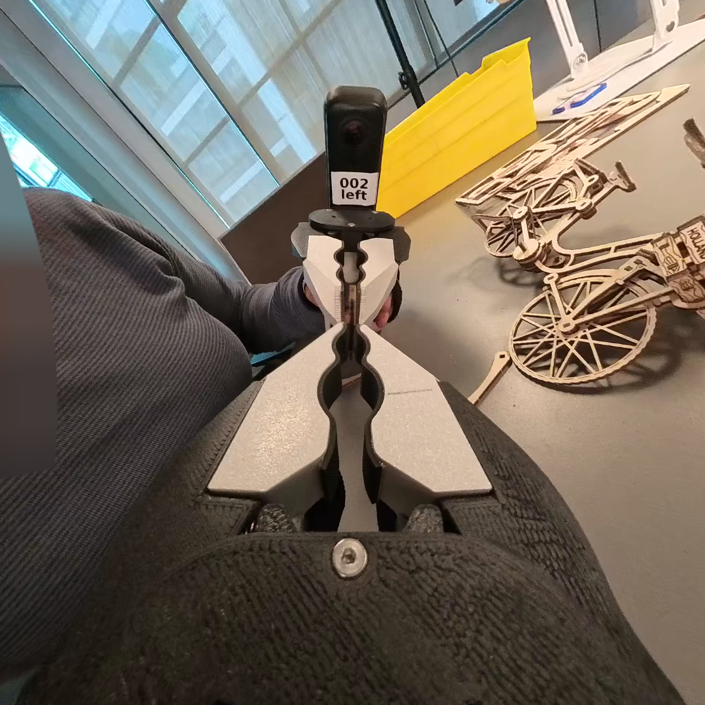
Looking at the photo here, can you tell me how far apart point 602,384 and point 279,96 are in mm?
3125

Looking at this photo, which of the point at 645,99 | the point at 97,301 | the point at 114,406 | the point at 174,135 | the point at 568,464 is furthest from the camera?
the point at 174,135

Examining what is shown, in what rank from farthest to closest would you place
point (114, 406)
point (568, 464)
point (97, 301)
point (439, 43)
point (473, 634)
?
point (439, 43), point (97, 301), point (114, 406), point (568, 464), point (473, 634)

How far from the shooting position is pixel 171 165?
2771 mm

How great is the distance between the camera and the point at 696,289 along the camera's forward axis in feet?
0.41

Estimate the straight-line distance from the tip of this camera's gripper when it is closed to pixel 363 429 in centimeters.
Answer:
9.3

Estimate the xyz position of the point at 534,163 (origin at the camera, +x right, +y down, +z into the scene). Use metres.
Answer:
(0.202, -0.210, 0.329)

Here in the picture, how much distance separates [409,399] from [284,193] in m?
2.98

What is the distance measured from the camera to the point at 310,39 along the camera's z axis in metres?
2.13

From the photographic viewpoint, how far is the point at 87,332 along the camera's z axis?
23.4 cm

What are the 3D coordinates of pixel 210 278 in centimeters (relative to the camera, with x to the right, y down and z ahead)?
(-18.2, -9.6, 38.1)

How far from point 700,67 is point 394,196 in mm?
339

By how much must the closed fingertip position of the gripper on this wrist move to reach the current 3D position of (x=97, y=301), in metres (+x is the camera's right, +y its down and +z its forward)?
(-0.216, -0.030, 0.099)

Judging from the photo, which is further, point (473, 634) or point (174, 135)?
point (174, 135)

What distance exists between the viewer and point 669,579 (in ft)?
0.31

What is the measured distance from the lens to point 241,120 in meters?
2.51

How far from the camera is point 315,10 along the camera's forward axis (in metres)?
2.04

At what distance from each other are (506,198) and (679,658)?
36.7cm

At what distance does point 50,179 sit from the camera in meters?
2.52

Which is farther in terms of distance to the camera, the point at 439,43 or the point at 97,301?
the point at 439,43

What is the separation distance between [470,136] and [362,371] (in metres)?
0.49

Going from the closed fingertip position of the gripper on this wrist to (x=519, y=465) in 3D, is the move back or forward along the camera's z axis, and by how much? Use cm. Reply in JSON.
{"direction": "back", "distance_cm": 8.4}

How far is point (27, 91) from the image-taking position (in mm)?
2105

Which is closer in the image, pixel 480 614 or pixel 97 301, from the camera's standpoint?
pixel 480 614

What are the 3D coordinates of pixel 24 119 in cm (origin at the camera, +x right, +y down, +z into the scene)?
(-242.0, -171.9, 218.2)

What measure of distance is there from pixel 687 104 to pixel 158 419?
528 millimetres

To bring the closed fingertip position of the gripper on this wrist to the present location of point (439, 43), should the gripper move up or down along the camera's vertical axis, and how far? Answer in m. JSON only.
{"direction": "up", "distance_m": 2.130}
